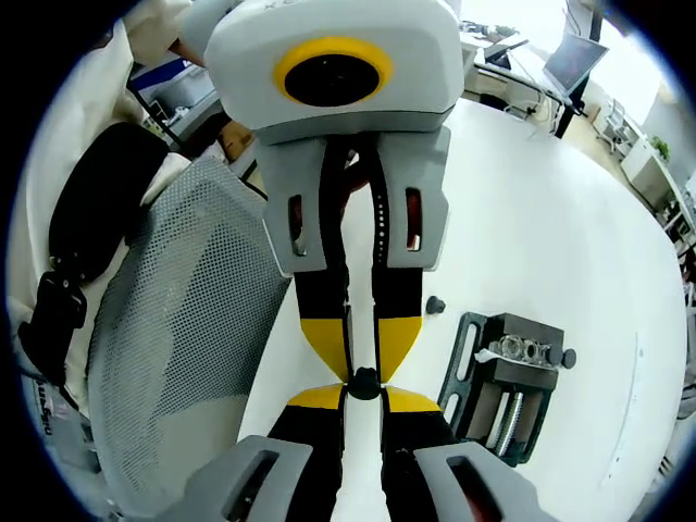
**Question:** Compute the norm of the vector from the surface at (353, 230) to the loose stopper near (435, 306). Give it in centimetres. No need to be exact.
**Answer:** approx. 12 cm

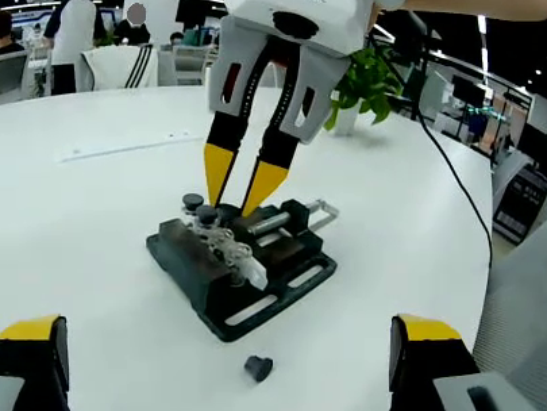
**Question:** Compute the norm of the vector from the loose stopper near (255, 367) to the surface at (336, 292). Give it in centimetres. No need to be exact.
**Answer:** approx. 12 cm

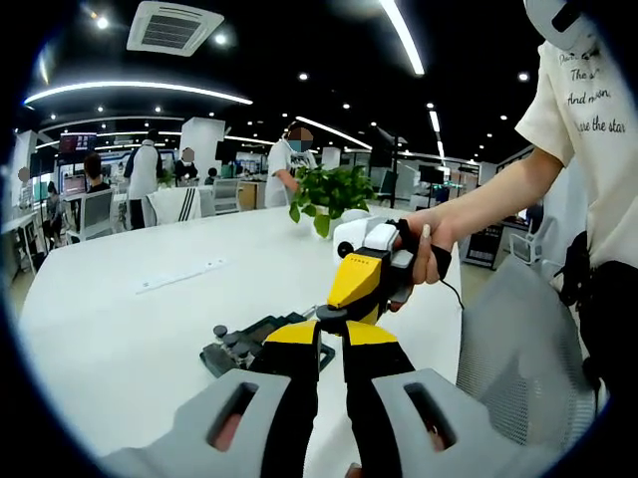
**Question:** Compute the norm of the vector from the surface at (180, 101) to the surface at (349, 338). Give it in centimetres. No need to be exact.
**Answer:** approx. 522 cm

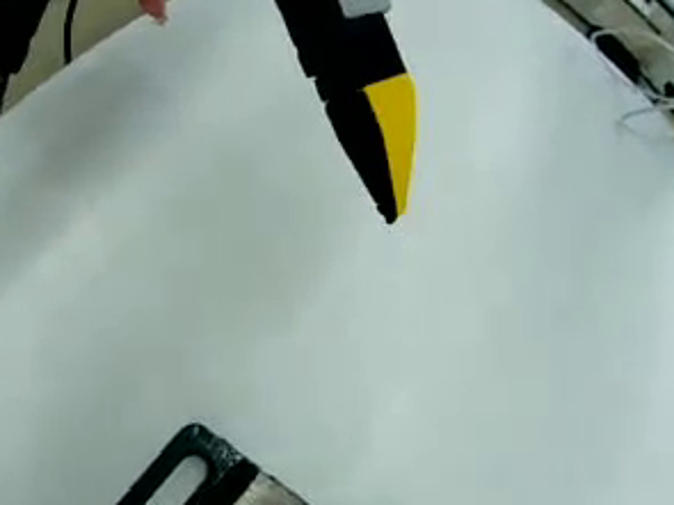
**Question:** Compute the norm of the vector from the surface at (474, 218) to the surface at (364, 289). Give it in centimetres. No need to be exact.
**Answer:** approx. 9 cm

